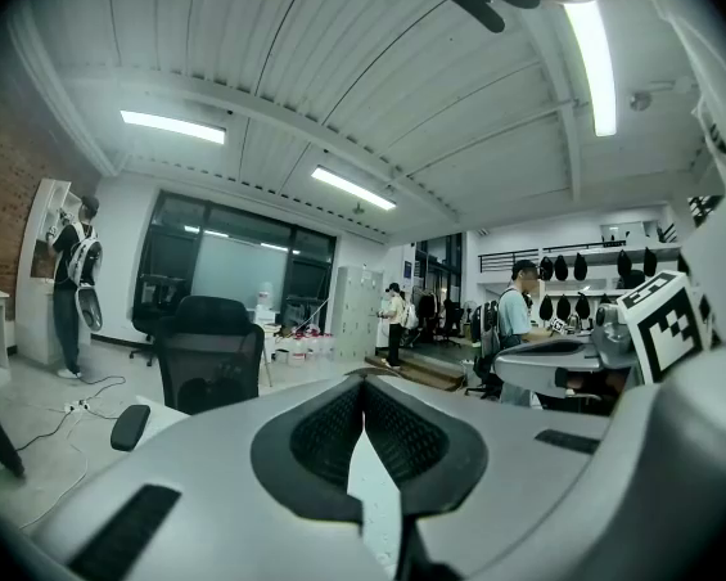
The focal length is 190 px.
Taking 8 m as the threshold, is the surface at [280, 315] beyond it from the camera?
No.
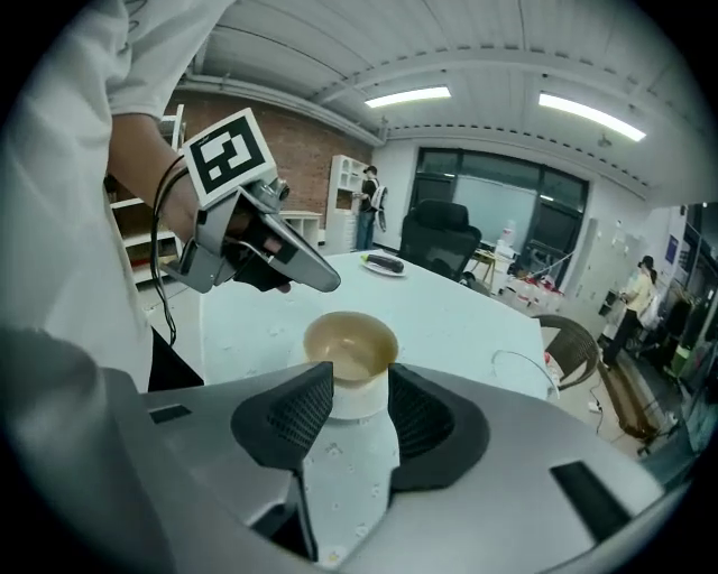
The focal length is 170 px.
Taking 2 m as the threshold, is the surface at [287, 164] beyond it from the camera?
Yes.
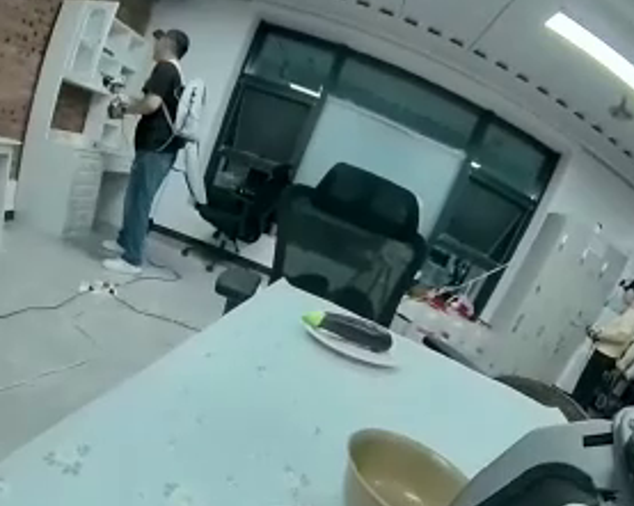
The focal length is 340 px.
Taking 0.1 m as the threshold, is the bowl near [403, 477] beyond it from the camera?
Yes.
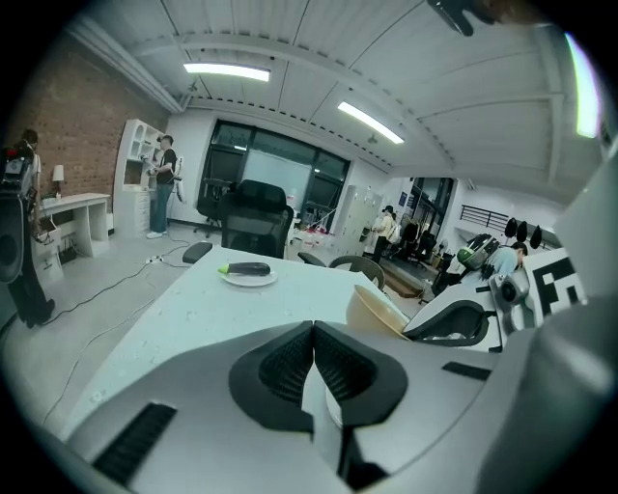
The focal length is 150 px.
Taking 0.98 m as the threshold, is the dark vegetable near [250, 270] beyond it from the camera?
No.
